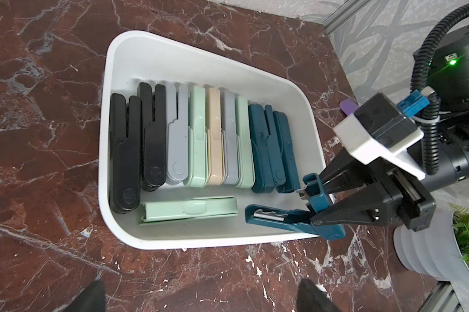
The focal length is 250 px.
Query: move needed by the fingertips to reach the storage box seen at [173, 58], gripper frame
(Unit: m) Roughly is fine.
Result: 0.04m to the left; 0.03m up; 0.32m forward.
